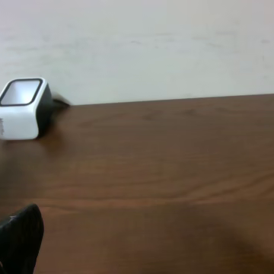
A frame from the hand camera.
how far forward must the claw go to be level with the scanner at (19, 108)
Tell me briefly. Looks like 35.2 cm.
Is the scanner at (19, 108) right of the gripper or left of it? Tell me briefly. Confirmed: left.
